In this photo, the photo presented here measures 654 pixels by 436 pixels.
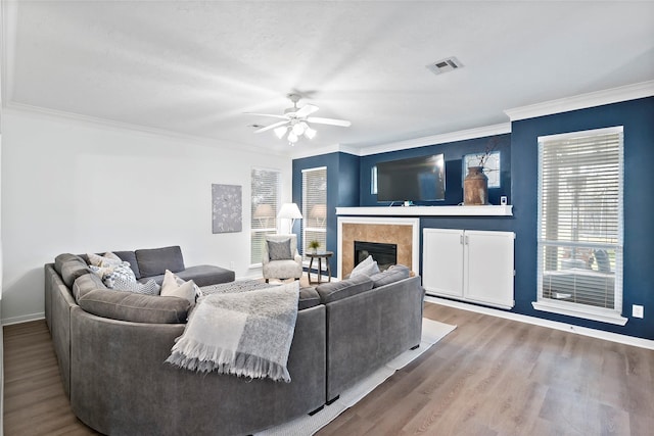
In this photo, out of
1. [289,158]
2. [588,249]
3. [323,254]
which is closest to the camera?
[588,249]

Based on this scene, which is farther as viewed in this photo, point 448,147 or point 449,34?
point 448,147

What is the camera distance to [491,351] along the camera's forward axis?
3121mm

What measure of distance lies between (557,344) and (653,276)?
3.72ft

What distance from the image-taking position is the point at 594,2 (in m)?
1.92

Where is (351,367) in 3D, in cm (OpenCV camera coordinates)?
(18, 111, 235)

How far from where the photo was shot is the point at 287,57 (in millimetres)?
2582

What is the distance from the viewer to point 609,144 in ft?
11.2

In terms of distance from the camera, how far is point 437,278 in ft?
15.7

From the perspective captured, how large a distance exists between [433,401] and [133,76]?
3768 mm

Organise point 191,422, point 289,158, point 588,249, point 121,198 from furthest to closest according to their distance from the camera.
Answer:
point 289,158
point 121,198
point 588,249
point 191,422

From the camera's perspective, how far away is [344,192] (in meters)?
6.12

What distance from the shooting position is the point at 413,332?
3.06 metres

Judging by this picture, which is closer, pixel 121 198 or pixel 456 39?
pixel 456 39

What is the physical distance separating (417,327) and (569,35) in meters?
2.67

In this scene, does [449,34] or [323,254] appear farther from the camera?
[323,254]

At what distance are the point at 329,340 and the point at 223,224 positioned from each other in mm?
4026

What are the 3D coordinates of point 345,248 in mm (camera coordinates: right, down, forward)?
(357, 579, 5980)

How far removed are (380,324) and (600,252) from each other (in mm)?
2748

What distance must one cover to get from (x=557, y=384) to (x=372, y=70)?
119 inches

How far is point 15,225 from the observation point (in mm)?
3734

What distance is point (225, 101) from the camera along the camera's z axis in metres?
3.63

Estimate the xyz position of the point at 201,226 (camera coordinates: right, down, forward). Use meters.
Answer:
(-2.13, 0.14, 5.40)
